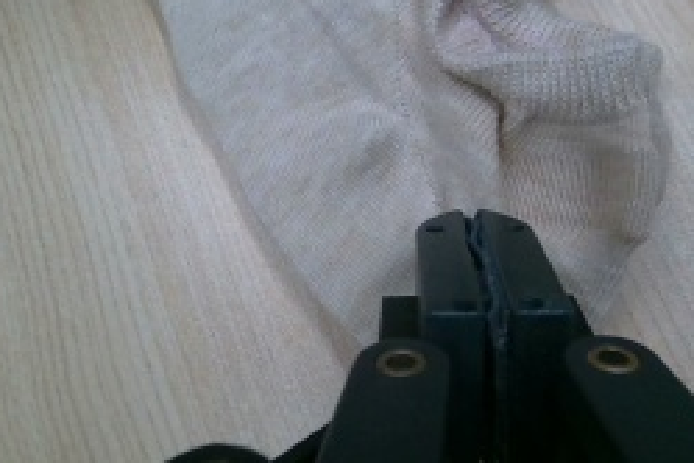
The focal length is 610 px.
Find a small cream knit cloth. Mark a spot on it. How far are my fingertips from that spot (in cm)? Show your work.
Where the fingertips would meet: at (467, 255), depth: about 11.2 cm
Small cream knit cloth: at (405, 96), depth: about 11.2 cm
Ahead = object depth - fingertip depth = 11.2 - 11.2 = 0.0 cm
Right of the fingertips: about -1.1 cm
Down from the fingertips: about -2.9 cm
Straight-line distance = sqrt(ahead^2 + right^2 + down^2) = sqrt(0.0^2 + (-1.1)^2 + (-2.9)^2) = 3.1 cm
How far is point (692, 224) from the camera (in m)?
0.116
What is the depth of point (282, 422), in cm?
11.2
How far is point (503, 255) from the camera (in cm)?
7.5
